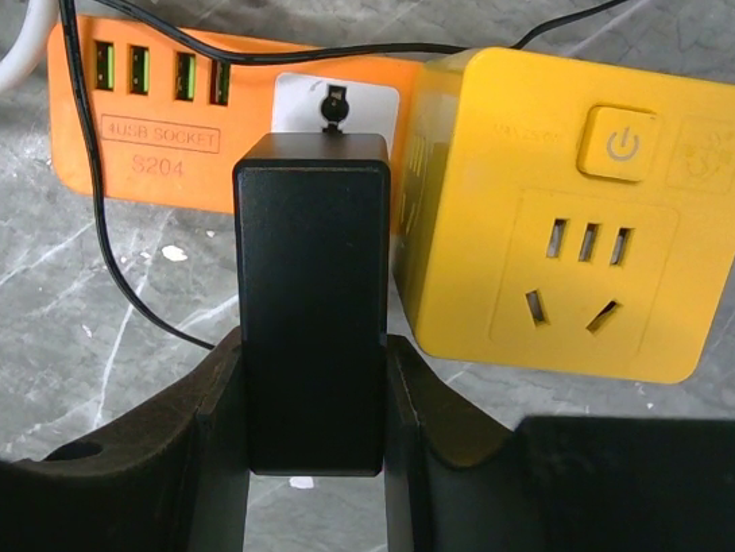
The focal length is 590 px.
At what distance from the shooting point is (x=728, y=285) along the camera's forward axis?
21.6 cm

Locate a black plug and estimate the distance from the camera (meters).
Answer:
[312, 300], 0.118 meters

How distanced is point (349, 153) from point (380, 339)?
0.038 meters

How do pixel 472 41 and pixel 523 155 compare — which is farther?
pixel 472 41

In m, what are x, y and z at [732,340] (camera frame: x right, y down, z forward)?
(0.137, 0.024, 0.224)

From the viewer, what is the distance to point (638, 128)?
10.3 centimetres

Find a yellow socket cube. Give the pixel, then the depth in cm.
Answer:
(588, 212), 10.9 cm

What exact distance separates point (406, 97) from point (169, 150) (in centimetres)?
6.7

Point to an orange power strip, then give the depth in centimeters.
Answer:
(157, 138), 15.9 centimeters

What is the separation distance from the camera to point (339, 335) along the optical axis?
120 mm

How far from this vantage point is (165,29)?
14.7cm

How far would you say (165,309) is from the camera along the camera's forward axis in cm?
21.2

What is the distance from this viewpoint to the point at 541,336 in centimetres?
11.7

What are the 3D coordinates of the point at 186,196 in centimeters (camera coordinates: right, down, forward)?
(-5.2, -2.3, 16.5)

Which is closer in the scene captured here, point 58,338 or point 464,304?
point 464,304

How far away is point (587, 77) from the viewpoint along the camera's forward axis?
0.102 meters

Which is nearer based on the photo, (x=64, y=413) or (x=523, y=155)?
(x=523, y=155)

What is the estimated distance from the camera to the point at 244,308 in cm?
11.9

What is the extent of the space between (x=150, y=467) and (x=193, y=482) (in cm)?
1.8
